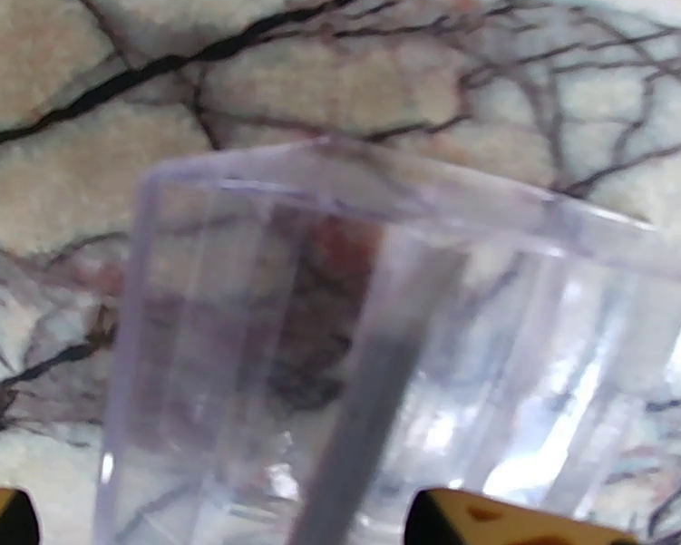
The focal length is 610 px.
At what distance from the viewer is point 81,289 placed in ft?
0.467

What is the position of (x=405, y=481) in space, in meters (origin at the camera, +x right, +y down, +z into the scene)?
(0.020, 0.059, 0.163)

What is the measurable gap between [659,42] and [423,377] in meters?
0.106

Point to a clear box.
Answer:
[257,284]

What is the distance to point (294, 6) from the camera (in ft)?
0.407

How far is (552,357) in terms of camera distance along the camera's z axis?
0.153 meters

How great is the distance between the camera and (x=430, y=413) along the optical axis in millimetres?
156

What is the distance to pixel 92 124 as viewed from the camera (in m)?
0.130

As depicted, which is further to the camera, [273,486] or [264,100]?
[273,486]

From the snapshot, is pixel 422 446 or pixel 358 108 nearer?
pixel 358 108

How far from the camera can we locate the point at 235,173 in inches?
5.31

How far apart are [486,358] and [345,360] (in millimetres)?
37

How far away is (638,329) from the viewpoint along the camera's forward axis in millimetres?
153

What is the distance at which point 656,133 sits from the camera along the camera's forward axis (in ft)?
0.447

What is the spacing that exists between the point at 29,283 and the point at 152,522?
8.2cm

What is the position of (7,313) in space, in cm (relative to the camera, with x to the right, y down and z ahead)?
(-8.8, 1.2, 14.4)
